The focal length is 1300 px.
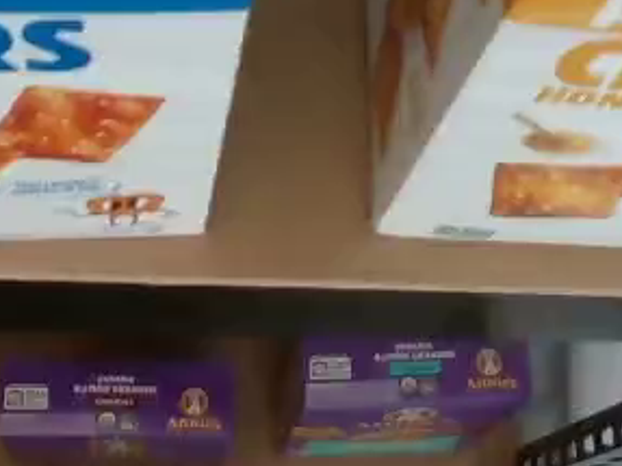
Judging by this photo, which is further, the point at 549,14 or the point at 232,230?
the point at 232,230

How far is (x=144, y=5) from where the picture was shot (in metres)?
0.20

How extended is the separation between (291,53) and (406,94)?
2.55 inches

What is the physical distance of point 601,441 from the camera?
0.80m

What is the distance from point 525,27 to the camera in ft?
0.69

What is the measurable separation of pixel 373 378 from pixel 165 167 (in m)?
0.52

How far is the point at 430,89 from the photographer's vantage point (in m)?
0.27

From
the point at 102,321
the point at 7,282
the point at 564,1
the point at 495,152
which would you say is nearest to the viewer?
the point at 564,1

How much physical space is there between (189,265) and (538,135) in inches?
4.30

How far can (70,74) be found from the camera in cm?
22.5

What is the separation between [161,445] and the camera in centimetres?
79.5

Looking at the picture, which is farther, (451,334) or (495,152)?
(451,334)

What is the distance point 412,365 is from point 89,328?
43.5cm

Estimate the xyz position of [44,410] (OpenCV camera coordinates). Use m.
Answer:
(-0.155, 0.103, 0.761)

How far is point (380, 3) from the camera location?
32.8 cm

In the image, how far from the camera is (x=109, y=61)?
0.726 feet

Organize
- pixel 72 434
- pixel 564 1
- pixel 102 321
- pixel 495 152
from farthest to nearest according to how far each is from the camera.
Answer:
pixel 72 434, pixel 102 321, pixel 495 152, pixel 564 1

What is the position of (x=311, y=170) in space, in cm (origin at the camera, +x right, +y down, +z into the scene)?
(0.0, -1.6, 34.1)

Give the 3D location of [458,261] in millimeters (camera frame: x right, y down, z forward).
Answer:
(38, 7, 339)

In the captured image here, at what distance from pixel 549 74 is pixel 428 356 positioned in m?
0.58

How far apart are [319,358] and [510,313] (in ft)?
1.41

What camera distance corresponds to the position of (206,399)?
0.77m

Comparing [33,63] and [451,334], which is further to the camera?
[451,334]
